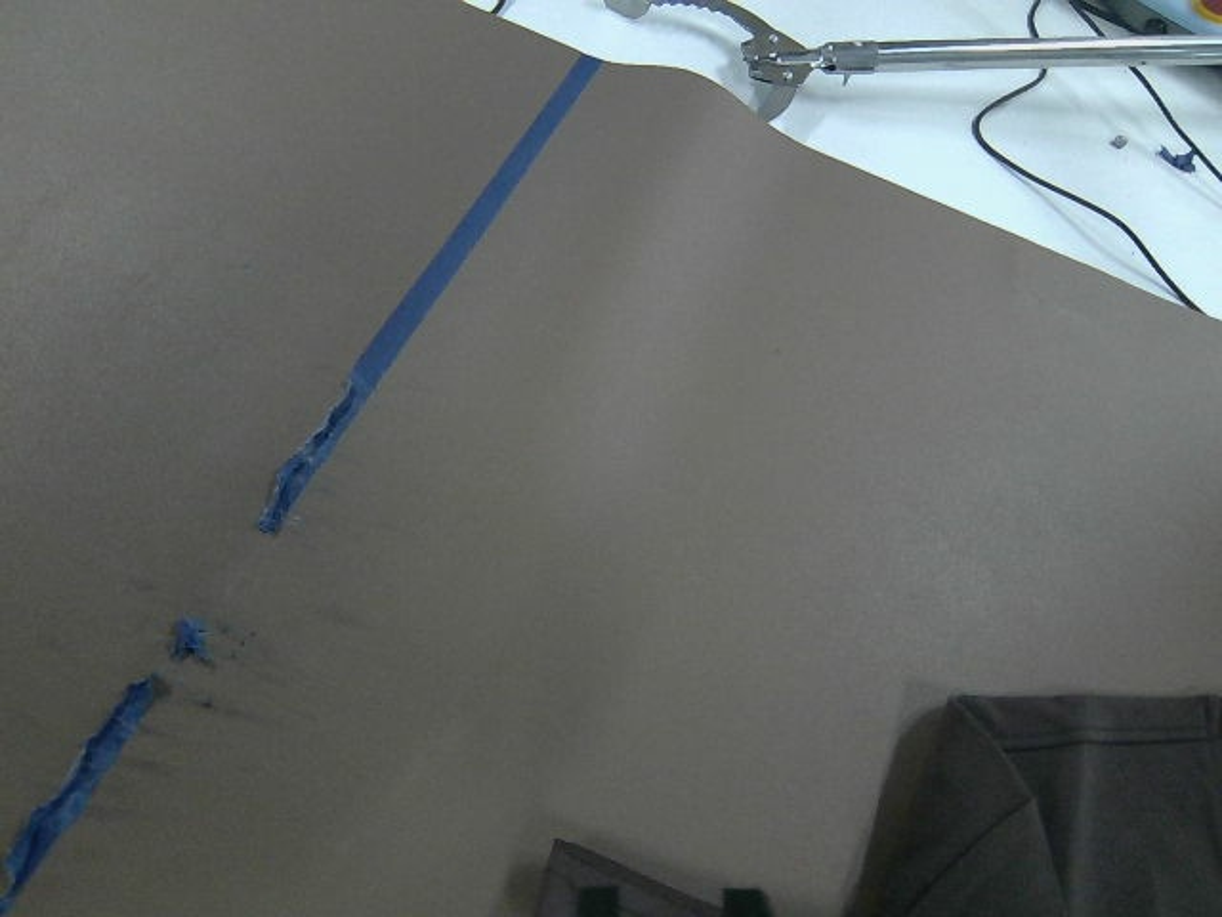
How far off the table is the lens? Roughly 24.4 cm.
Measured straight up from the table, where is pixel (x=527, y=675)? Roughly 0.0 cm.
